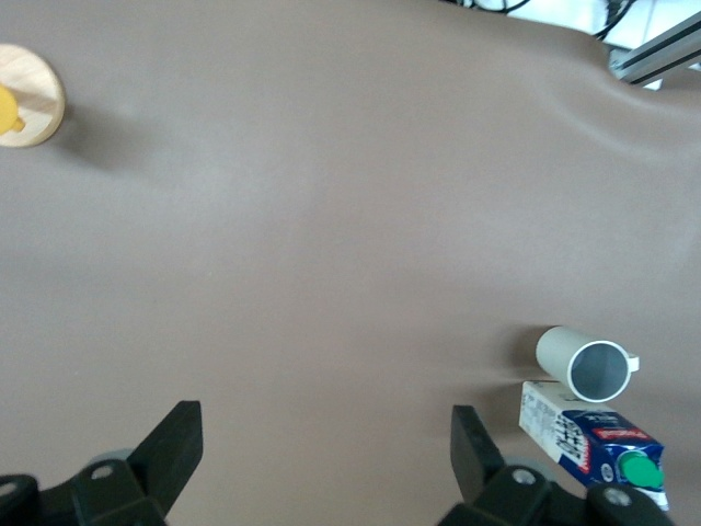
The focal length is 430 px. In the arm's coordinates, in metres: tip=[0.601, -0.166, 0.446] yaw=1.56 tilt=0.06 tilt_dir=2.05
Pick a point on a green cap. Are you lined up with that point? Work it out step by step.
Green cap: pixel (641, 471)
Spot straight below the gripper: (332, 291)
Error right in the image ≈ 0.323 m
Error up in the image ≈ -0.175 m
Image right, in the arm's axes = (cos(yaw), sin(yaw)) = (cos(1.56), sin(1.56)) = (0.011, 1.000)
Image up, in the arm's axes = (-sin(yaw), cos(yaw)) = (-1.000, 0.011)
Move = error right * image right + error up * image up = 0.323 * (0.011, 1.000) + (-0.175) * (-1.000, 0.011) = (0.179, 0.321) m
Target = tip + move = (0.601, -0.166) + (0.179, 0.321) = (0.780, 0.155) m
Length of the move = sqrt(0.179^2 + 0.321^2) = 0.368 m
Lined up (within 0.02 m)? 0.368 >= 0.02, so no
